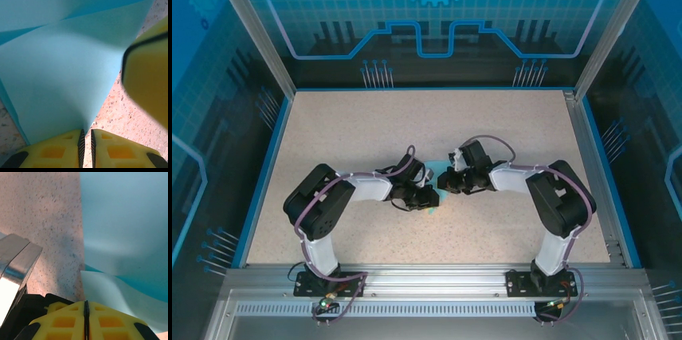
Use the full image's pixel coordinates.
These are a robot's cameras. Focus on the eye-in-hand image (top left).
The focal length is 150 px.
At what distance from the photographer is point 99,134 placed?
0.264 ft

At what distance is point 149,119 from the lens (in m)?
0.159

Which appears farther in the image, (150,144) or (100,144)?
(150,144)

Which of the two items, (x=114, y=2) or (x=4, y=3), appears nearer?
(x=4, y=3)

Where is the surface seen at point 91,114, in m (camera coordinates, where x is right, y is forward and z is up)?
(0.005, 0.093, -0.019)

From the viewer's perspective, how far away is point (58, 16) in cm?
6.2

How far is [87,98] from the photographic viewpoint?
8.7 centimetres

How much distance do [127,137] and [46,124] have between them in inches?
3.60

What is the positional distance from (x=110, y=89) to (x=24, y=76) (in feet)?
0.185

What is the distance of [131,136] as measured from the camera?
14.2cm

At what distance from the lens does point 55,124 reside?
0.078m

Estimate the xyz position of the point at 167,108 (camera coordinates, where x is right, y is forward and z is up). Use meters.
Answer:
(0.021, 0.038, -0.006)

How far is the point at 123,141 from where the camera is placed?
72 mm

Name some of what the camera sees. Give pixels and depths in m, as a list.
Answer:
- sheet [58, 66]: 0.069 m

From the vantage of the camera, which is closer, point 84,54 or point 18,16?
point 18,16

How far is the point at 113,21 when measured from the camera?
0.082 meters

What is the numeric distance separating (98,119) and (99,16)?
0.064 meters

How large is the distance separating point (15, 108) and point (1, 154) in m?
0.022
